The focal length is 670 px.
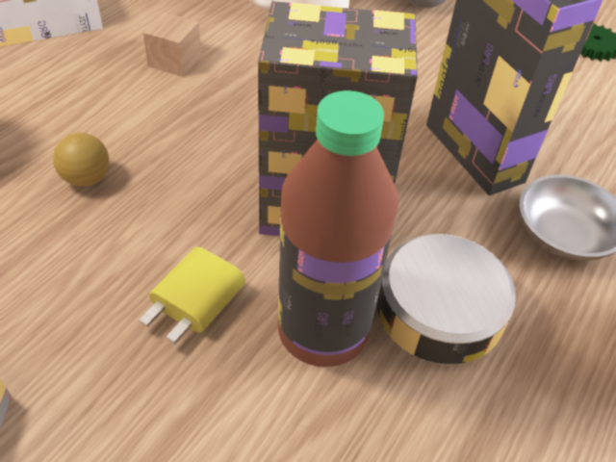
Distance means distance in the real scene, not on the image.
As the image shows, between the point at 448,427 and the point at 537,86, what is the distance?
229 mm

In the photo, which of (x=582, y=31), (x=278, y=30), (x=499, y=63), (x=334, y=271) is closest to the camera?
(x=334, y=271)

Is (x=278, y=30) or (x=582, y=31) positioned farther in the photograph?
(x=582, y=31)

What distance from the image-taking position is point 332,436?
39.1cm

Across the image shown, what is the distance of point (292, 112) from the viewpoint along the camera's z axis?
1.307 feet

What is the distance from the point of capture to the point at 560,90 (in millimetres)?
464

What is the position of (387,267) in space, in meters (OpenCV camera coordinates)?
(0.051, 0.023, 0.432)

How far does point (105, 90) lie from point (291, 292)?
0.308m

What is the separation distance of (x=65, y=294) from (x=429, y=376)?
0.798ft

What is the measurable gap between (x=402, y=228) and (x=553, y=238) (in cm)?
11.1

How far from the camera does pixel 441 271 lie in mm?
429

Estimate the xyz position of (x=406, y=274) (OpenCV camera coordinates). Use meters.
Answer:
(0.063, 0.028, 0.426)

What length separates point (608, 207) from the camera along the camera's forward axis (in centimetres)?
50.2

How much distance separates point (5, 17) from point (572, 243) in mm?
515

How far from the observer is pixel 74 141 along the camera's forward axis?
484mm

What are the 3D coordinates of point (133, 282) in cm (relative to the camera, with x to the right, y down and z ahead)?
(-11.8, 3.5, 45.5)

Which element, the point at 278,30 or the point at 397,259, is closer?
the point at 278,30

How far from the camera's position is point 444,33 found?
669mm

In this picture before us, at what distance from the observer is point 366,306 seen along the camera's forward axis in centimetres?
38.2

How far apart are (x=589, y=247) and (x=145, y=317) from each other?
317mm

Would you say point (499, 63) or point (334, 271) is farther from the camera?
point (499, 63)

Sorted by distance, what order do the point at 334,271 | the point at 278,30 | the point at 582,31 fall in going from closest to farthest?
the point at 334,271
the point at 278,30
the point at 582,31

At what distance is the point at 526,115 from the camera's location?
1.529 ft
